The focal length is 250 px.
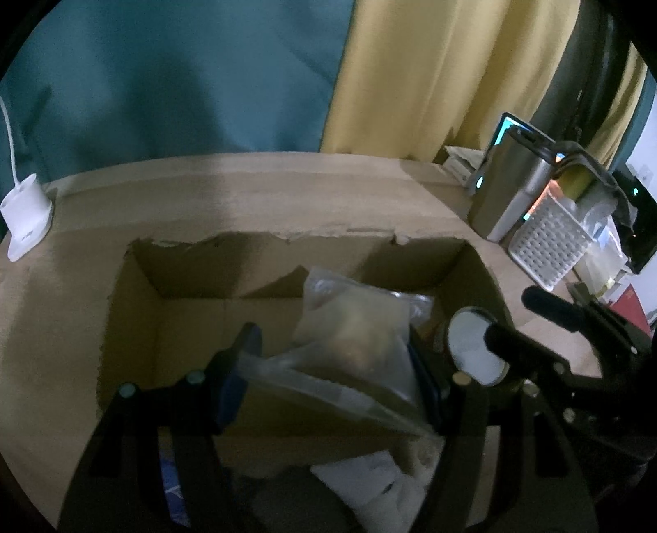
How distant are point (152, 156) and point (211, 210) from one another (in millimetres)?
203

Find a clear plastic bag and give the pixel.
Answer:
(357, 328)

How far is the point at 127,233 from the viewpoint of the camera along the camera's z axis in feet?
0.71

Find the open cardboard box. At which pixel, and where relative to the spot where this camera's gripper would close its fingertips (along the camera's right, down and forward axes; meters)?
(135, 312), offset (-0.125, -0.004, -0.002)

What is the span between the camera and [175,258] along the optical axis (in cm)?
14.7

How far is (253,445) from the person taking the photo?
0.13 metres

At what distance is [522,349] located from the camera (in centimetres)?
9.1

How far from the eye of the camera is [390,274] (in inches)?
7.94

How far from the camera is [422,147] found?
426 mm

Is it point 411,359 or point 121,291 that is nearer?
point 411,359

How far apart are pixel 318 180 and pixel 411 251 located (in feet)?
0.65

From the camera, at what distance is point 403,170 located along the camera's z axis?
1.327ft

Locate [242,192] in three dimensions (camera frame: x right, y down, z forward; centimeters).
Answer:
(-10.5, -9.0, 29.2)

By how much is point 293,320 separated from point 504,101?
543 millimetres

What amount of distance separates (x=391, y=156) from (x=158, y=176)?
1.297 ft

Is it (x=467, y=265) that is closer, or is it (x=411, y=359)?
(x=411, y=359)

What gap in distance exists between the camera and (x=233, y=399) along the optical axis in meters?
0.07

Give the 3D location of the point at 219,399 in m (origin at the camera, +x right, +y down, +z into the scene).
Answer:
(-0.034, 0.042, 0.066)
